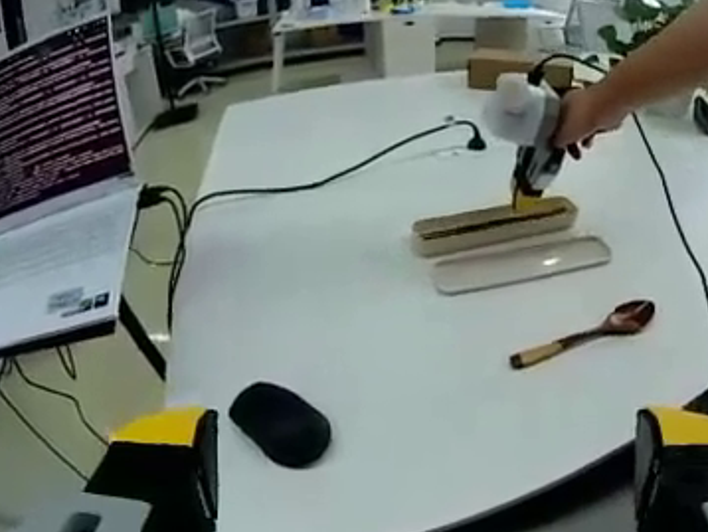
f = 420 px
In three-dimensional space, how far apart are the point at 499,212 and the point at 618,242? Approx. 17.1 cm
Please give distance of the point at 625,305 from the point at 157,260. Approx. 200.9 cm
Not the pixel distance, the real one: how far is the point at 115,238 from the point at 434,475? Approx. 45.2 cm
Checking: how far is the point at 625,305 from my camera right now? Approx. 39.2 cm
